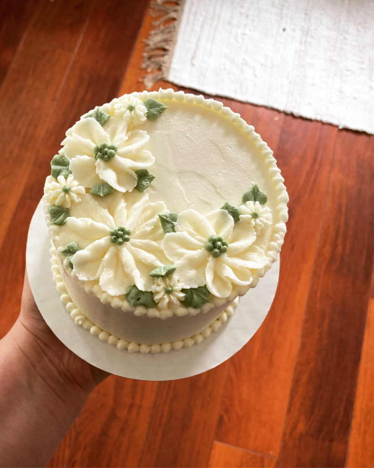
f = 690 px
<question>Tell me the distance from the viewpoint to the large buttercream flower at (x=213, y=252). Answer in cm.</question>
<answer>43.7 centimeters</answer>
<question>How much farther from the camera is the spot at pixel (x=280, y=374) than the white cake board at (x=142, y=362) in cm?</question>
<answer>19.5 centimeters</answer>
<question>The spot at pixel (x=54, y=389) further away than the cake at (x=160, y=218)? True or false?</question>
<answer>true</answer>
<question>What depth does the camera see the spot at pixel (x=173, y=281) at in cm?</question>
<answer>43.4 centimeters</answer>
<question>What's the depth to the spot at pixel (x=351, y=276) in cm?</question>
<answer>73.1 centimeters</answer>
